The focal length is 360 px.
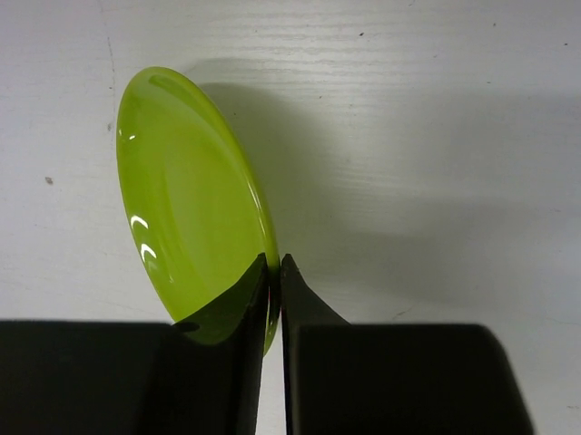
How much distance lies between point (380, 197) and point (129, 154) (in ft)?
0.484

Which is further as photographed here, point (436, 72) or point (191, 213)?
point (191, 213)

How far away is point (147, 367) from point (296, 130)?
164mm

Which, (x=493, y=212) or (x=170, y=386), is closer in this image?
(x=170, y=386)

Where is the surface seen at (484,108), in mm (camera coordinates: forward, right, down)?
(154, 85, -50)

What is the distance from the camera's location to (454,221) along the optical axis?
6.83 inches

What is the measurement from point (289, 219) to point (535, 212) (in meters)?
0.120

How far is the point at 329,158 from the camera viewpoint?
183 mm

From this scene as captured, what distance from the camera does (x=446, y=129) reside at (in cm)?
16.1

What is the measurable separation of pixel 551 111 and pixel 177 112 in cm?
17.2

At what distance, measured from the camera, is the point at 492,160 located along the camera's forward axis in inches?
6.28

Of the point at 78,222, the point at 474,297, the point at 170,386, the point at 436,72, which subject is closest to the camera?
the point at 170,386

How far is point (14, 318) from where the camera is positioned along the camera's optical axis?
0.322 m

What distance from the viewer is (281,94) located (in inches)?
7.07

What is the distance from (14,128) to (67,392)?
28.8 cm

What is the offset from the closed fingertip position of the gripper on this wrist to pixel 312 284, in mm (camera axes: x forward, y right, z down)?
(61, 19, 20)

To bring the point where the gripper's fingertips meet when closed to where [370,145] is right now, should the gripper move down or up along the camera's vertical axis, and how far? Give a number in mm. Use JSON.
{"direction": "up", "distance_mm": 55}

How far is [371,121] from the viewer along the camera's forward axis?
0.559 ft

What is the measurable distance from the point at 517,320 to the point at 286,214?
0.132 metres

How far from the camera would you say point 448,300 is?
0.616ft

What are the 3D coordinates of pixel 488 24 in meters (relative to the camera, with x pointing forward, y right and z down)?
(0.144, 0.081, -0.081)

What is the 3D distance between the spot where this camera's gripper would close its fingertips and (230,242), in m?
0.052

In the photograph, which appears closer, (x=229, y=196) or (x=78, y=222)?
(x=229, y=196)

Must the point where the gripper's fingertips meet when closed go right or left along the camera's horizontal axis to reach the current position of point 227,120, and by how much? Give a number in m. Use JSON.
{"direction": "left", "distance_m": 0.028}

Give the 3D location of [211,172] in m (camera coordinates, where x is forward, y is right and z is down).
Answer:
(0.189, -0.042, -0.027)

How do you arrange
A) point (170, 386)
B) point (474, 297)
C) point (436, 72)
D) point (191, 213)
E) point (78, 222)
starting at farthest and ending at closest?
point (78, 222), point (191, 213), point (474, 297), point (436, 72), point (170, 386)

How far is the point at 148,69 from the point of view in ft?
0.585
